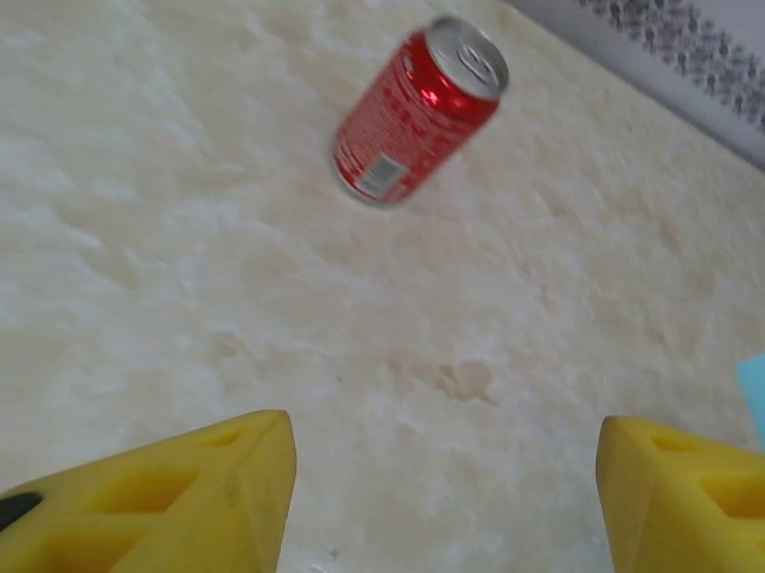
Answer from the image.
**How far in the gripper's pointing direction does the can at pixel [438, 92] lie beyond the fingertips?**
0.220 m.

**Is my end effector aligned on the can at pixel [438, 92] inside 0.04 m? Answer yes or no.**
Yes.

